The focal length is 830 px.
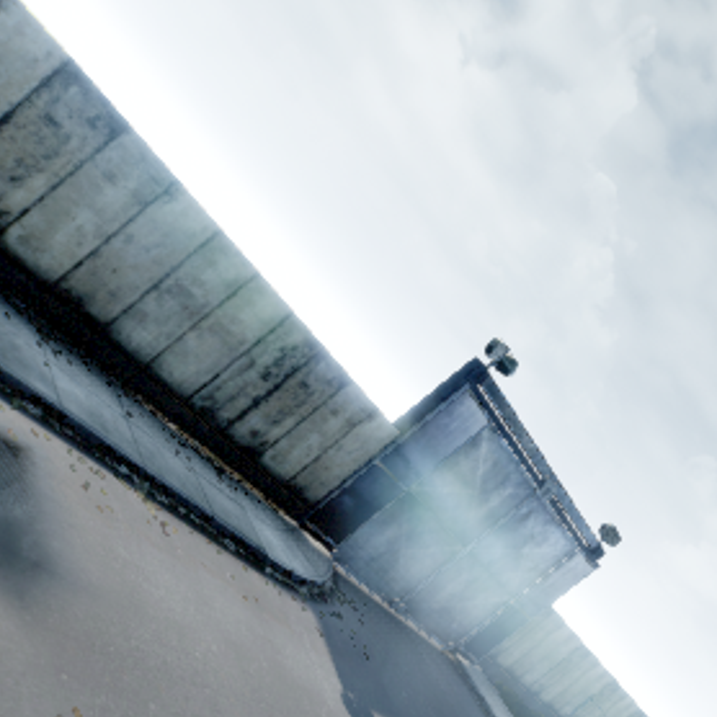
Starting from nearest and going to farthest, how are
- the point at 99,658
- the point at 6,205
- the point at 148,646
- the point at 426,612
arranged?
the point at 99,658
the point at 148,646
the point at 6,205
the point at 426,612

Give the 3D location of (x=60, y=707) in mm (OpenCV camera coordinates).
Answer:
(-2779, 3319, 7632)

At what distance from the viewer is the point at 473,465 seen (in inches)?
873

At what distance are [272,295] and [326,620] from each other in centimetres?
693

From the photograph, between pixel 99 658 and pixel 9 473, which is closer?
pixel 99 658

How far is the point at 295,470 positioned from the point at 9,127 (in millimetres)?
9548

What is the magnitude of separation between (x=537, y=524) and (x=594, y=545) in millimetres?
3986

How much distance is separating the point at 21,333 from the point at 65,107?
359 centimetres

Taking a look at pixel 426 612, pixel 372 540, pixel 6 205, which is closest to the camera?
pixel 6 205

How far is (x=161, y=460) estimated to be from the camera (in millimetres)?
15007

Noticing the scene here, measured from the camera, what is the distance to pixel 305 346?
17.8 meters

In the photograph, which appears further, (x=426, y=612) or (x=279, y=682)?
(x=426, y=612)

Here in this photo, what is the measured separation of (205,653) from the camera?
11.1 m

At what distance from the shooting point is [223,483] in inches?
685

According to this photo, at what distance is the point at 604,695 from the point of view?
35.1m

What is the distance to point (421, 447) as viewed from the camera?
20.8 m

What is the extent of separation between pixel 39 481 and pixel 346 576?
12.7 meters

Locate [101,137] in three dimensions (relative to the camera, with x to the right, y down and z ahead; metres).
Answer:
(-4.05, -3.42, 13.97)

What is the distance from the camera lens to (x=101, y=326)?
51.4 feet

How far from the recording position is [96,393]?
1470cm

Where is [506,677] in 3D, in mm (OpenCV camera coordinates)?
(5719, 12293, 30131)

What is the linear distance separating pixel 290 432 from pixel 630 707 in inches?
1098

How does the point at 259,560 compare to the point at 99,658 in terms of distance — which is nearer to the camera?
the point at 99,658
